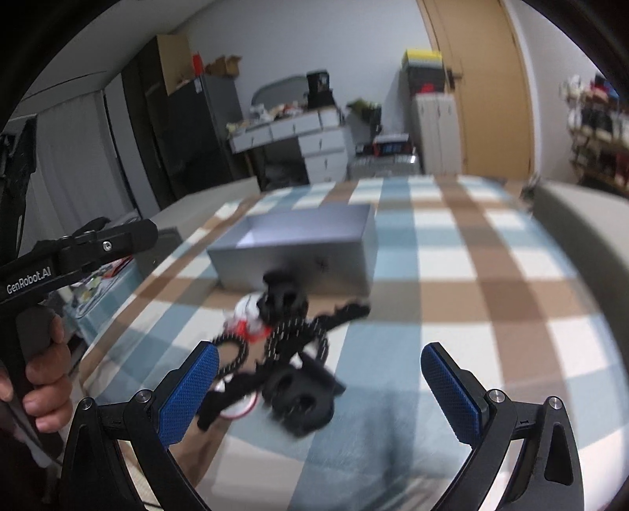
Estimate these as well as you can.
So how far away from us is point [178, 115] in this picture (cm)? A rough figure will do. Estimated at 164 cm.
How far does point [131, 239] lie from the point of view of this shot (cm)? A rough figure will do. Somewhere near 10 cm.
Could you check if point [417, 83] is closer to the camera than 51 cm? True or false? False
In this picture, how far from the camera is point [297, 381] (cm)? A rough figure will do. 14 cm.
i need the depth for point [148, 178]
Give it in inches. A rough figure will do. Depth: 87 in.
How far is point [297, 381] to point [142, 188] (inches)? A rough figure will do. Around 130 in.
